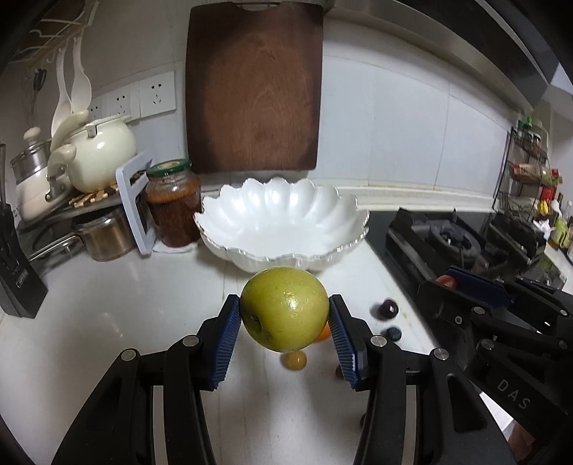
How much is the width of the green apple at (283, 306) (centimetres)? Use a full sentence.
The breadth of the green apple at (283, 306) is about 4.5 centimetres.
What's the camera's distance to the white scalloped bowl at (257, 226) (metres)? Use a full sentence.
In this image, the depth of the white scalloped bowl at (257, 226) is roughly 0.423 metres.
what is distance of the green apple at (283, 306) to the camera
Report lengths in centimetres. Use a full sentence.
The z-distance from the camera to the green apple at (283, 306) is 9.7 centimetres.
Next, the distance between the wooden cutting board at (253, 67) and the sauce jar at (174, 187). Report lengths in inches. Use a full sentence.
Measured point to point, the wooden cutting board at (253, 67) and the sauce jar at (174, 187) are 10.7 inches apart.
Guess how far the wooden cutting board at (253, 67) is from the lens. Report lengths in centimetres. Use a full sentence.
The distance from the camera to the wooden cutting board at (253, 67) is 31.6 centimetres.
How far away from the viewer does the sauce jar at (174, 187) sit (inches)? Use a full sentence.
The range from the camera to the sauce jar at (174, 187) is 12.4 inches.
